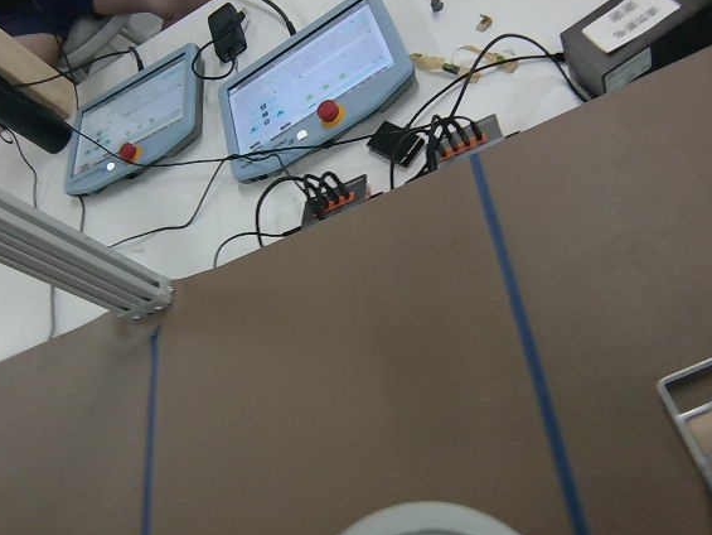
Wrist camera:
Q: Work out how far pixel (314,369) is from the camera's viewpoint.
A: 55.5 cm
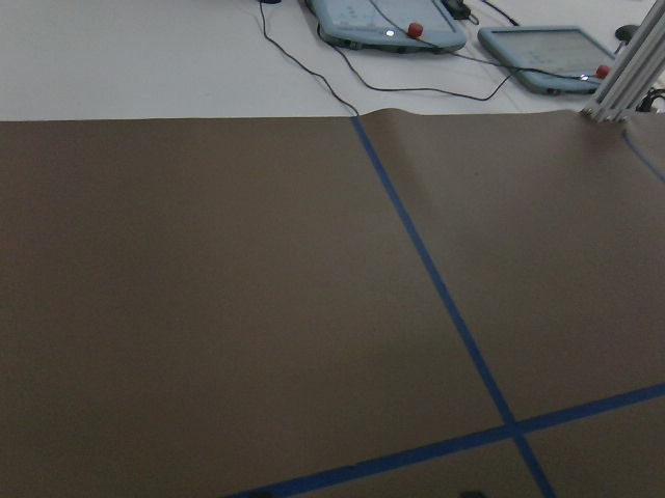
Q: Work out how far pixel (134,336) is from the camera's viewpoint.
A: 36.4 cm
